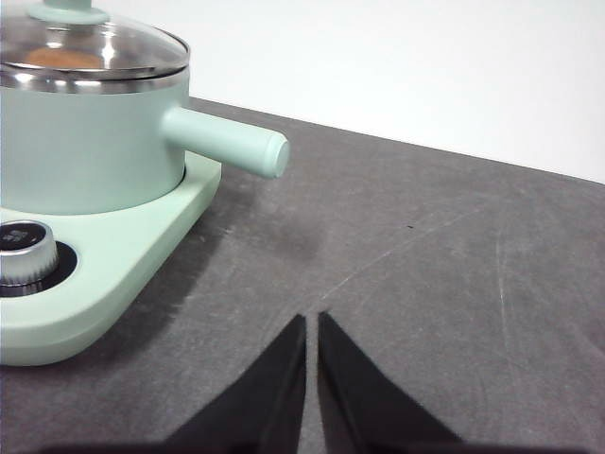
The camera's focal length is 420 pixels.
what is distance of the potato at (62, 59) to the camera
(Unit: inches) 9.4 in or so.
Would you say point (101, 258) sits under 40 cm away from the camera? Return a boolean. True
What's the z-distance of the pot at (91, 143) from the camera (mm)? About 257 mm.
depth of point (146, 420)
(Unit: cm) It's roughly 22.5 cm from the lens.
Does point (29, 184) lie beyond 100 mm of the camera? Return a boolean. True
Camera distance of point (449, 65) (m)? Depth: 0.647 m.
